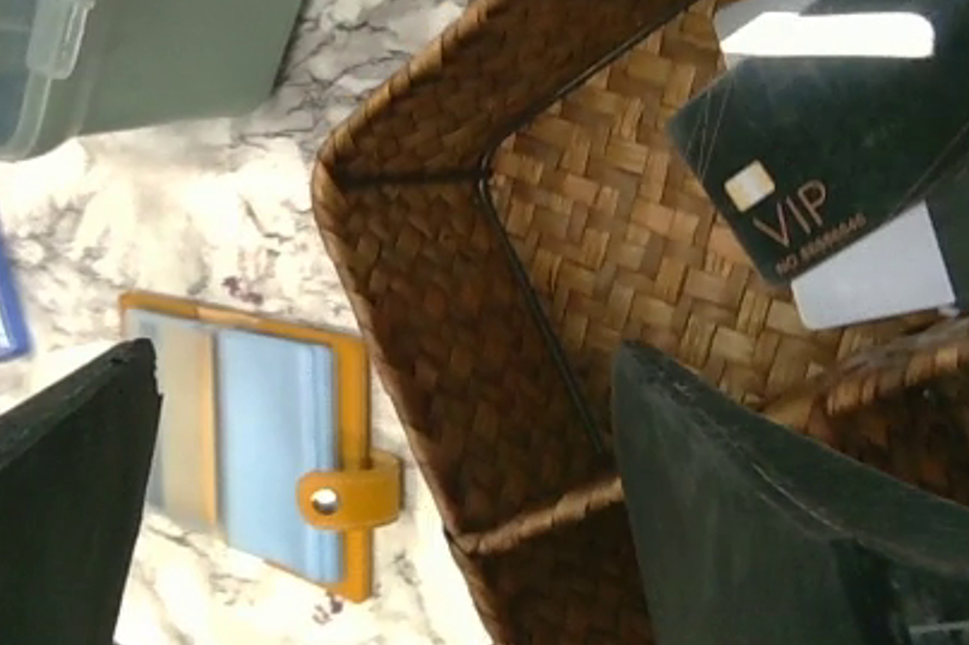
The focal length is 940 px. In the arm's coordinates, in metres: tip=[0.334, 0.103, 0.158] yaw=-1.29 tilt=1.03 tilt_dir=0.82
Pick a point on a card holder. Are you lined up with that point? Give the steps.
Card holder: at (269, 466)
Going straight down, the gripper lands at: (736, 288)
Offset right in the picture ≈ -0.189 m
Offset up in the picture ≈ -0.080 m
Picture right, in the arm's axes = (cos(yaw), sin(yaw)) = (cos(-1.29), sin(-1.29)) = (0.277, -0.961)
Picture up, in the arm's axes = (-sin(yaw), cos(yaw)) = (0.961, 0.277)
Move = offset right × picture right + offset up × picture up = -0.189 × (0.277, -0.961) + (-0.080) × (0.961, 0.277) = (-0.129, 0.159) m
Target = tip + move = (0.334, 0.103) + (-0.129, 0.159) = (0.205, 0.262) m
Distance to move = √((-0.129)² + 0.159²) = 0.205 m
Lined up (within 0.02 m)? 0.205 ≥ 0.02, so no
